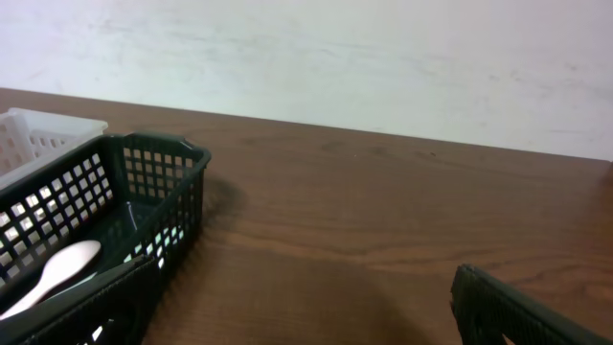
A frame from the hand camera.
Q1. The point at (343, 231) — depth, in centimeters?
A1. 36.1 centimeters

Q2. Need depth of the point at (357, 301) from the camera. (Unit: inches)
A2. 11.2 inches

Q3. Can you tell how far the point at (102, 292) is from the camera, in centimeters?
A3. 7.3 centimeters

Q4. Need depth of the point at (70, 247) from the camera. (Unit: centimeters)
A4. 29.1 centimeters

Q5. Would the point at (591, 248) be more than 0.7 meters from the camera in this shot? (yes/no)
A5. no

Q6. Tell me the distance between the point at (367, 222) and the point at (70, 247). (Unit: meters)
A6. 0.311 meters

